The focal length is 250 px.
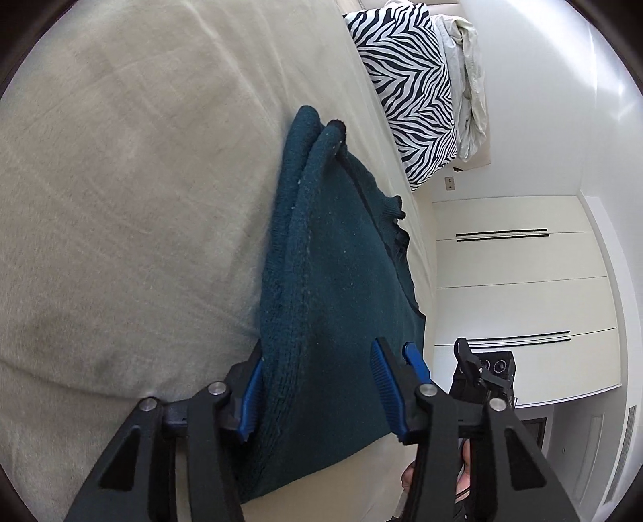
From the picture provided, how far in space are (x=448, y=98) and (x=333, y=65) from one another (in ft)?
1.89

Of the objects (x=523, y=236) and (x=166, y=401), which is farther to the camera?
(x=523, y=236)

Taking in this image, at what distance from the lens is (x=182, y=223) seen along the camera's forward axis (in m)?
0.08

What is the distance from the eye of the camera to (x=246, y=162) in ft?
0.34

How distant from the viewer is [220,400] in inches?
2.66

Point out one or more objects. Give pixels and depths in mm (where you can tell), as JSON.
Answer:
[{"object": "zebra pillow", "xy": [409, 88], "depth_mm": 479}, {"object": "beige bed", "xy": [120, 200], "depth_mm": 53}, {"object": "teal sweater", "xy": [337, 281]}]

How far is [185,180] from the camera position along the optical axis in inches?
2.96

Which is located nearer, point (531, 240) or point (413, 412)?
point (413, 412)

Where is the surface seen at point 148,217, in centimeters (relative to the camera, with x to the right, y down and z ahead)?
(-5.5, -1.9, 6.3)

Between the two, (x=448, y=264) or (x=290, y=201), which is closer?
(x=290, y=201)

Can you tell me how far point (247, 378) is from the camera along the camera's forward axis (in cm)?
8.2

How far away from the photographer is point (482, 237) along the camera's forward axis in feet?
6.32

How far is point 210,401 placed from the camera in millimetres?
65

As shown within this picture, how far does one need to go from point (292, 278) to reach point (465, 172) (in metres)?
2.45

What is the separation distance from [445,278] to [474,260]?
0.33m

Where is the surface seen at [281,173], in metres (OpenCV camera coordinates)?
(-0.023, -0.059, 0.130)

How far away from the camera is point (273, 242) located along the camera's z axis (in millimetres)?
119

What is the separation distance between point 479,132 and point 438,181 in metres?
1.56
